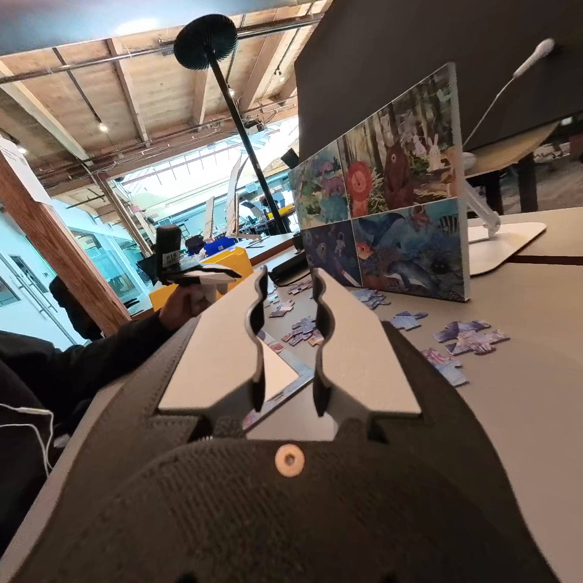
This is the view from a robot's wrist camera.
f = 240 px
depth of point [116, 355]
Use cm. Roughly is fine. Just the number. 47
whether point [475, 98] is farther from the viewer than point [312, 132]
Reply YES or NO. NO
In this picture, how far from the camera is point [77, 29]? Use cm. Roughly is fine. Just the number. 172
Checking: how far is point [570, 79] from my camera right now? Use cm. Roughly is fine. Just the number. 18
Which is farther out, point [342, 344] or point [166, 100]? point [166, 100]
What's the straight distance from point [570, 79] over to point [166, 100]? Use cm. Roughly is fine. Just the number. 618
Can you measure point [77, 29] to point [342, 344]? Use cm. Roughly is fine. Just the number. 291
